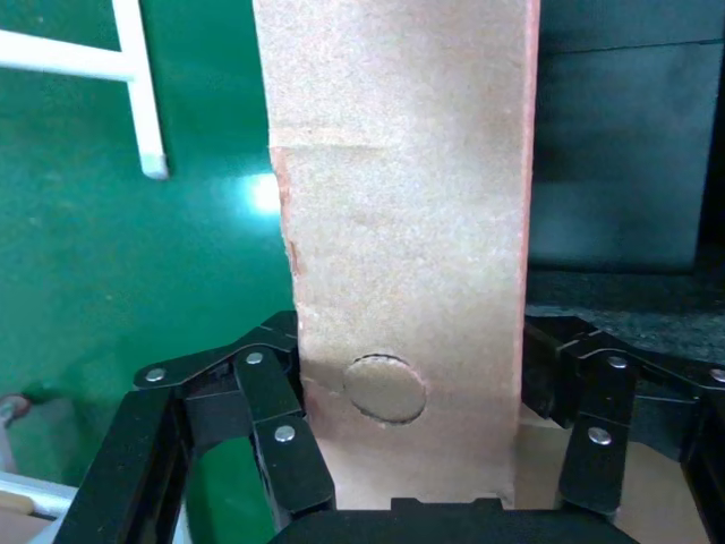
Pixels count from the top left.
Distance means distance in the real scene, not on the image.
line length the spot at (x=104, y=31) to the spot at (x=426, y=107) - 1.698 meters
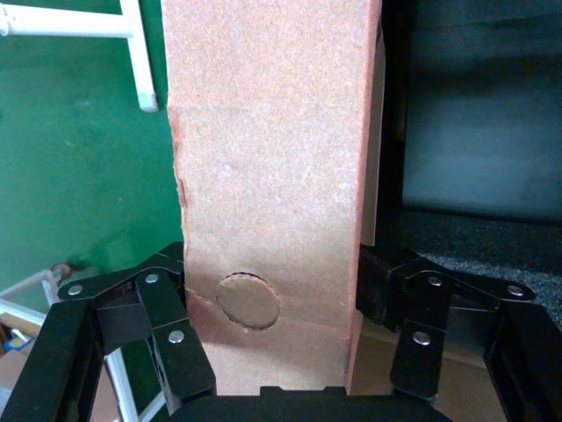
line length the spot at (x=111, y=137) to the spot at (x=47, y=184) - 0.605 meters
